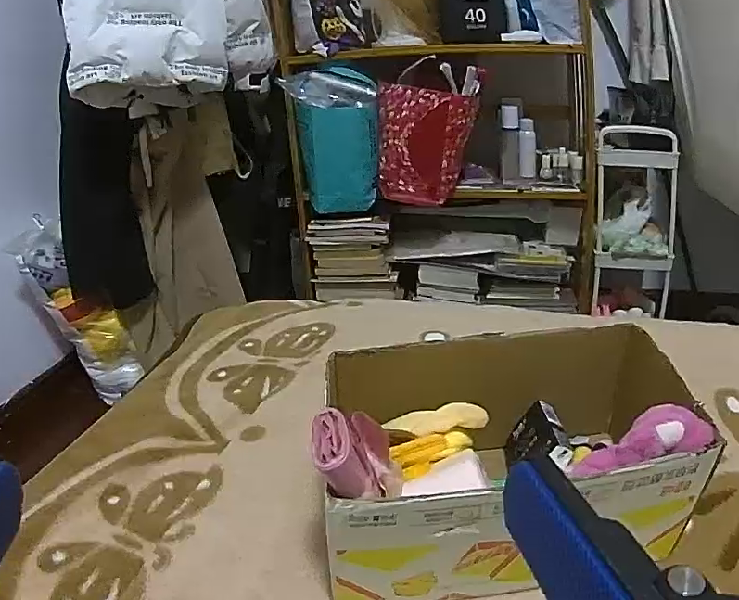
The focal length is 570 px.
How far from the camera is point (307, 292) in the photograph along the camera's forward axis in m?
1.424

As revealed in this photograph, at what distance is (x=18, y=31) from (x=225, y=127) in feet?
1.901

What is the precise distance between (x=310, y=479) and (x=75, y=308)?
95.4cm

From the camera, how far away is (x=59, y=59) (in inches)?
47.29

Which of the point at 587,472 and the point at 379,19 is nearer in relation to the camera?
the point at 587,472

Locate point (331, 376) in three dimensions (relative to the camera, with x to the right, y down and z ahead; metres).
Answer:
(-0.026, 0.053, 0.392)

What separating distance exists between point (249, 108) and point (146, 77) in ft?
1.678

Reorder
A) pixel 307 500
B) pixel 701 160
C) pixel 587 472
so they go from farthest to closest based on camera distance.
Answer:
pixel 701 160, pixel 307 500, pixel 587 472

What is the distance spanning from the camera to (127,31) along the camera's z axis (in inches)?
33.17

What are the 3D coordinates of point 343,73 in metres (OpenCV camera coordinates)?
(-0.045, -0.498, 1.196)

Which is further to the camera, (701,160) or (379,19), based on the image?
(379,19)

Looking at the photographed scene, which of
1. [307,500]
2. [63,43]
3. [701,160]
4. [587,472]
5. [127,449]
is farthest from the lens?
[63,43]

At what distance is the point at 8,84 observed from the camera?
1.067m

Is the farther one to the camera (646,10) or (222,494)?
(646,10)

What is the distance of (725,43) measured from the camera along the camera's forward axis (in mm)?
834

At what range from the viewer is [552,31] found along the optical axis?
3.634 feet

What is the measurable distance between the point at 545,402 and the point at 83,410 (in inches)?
51.94

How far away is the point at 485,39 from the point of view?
113.8 cm

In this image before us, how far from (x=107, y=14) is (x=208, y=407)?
72.1 cm

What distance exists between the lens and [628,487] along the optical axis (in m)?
0.294

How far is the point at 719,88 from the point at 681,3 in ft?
0.787

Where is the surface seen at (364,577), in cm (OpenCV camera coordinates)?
(0.3, 16.4, 31.3)

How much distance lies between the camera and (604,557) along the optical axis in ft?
0.261
